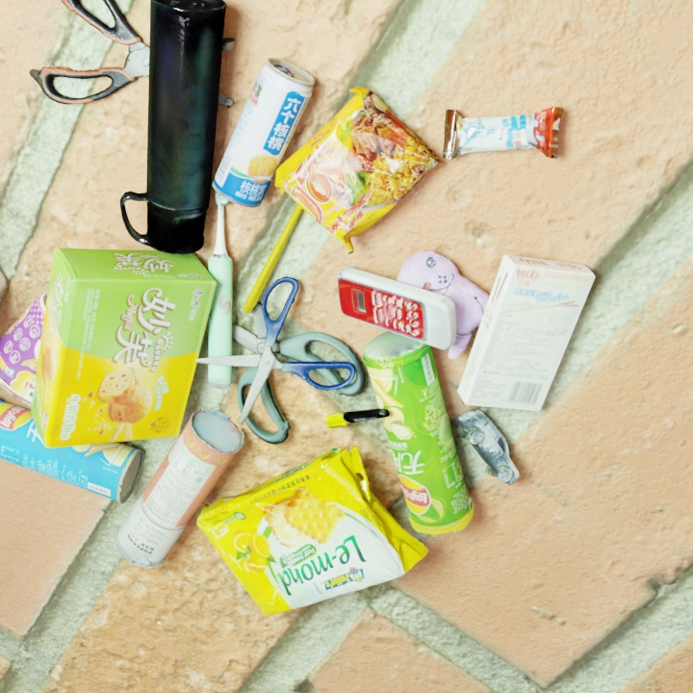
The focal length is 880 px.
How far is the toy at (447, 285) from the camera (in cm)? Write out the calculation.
Edge pixels: (405, 260), (465, 349)
Real size across the line of sight ≈ 10.7 cm
Size in the image = √((465 - 405)² + (349 - 260)²) = 107 px
Depth = focal length × real size / size in the image = 880 × 10.7 / 107 = 88.0 cm
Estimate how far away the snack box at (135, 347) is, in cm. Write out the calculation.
Edge pixels: (123, 249), (123, 442)
Real size across the line of sight ≈ 20.5 cm
Size in the image = 442 - 249 = 193 px
Depth = focal length × real size / size in the image = 880 × 20.5 / 193 = 93.5 cm
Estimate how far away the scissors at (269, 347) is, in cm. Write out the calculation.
Edge pixels: (271, 283), (345, 388)
Real size across the line of sight ≈ 13.7 cm
Size in the image = √((345 - 271)² + (388 - 283)²) = 128 px
Depth = focal length × real size / size in the image = 880 × 13.7 / 128 = 94.2 cm
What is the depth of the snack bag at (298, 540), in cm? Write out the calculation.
Edge pixels: (196, 521), (427, 552)
Real size across the line of sight ≈ 26.6 cm
Size in the image = √((427 - 196)² + (552 - 521)²) = 233 px
Depth = focal length × real size / size in the image = 880 × 26.6 / 233 = 100.5 cm
